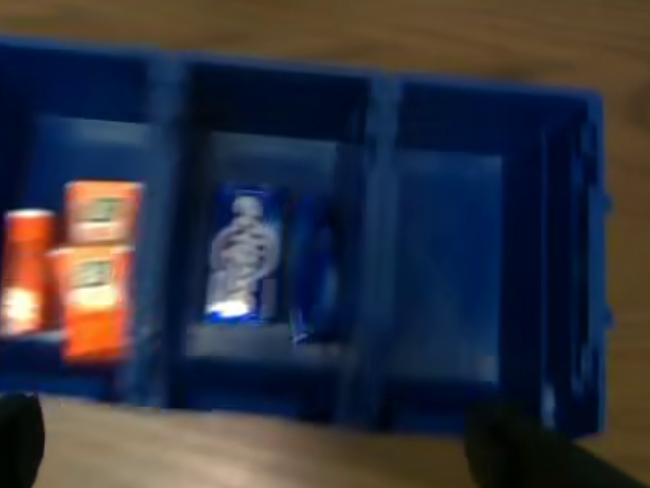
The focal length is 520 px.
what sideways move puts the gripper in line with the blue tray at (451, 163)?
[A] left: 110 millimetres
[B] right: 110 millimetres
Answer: [B]
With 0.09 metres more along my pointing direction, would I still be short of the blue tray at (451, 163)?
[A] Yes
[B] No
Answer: [A]
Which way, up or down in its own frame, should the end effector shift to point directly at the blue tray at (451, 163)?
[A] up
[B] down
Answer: [B]
